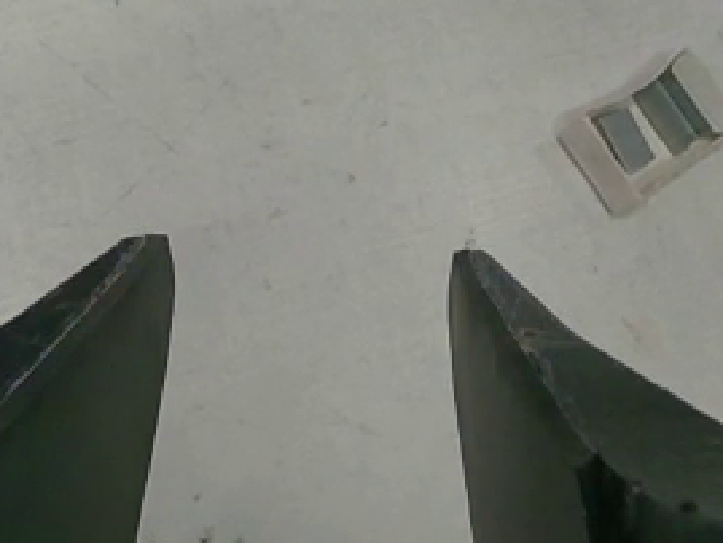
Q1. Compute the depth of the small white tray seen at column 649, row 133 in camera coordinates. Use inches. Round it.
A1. The small white tray seen at column 649, row 133 sits about 13 inches away.

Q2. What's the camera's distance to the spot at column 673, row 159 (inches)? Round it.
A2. Its depth is about 13 inches.

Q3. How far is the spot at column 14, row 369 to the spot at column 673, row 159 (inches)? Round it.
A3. ~11 inches

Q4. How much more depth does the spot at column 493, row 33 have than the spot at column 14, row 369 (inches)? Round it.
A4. 9 inches behind.

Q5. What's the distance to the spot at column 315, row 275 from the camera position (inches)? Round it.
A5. Depth: 11 inches.

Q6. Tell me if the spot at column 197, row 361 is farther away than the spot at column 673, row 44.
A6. No.

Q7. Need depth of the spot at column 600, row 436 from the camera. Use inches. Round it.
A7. Somewhere near 3 inches.

